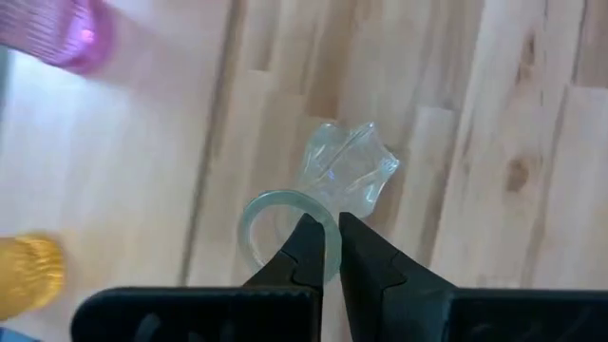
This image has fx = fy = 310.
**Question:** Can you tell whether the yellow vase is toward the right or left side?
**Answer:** Left.

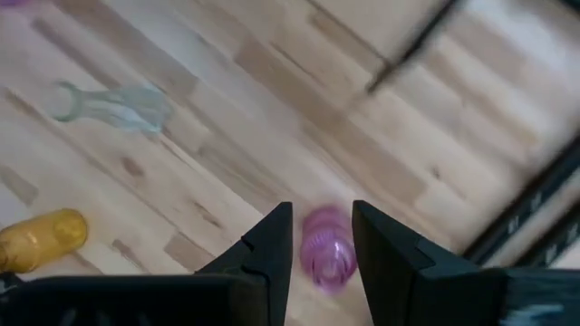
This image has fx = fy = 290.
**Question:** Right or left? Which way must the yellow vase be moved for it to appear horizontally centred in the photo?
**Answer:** Right.

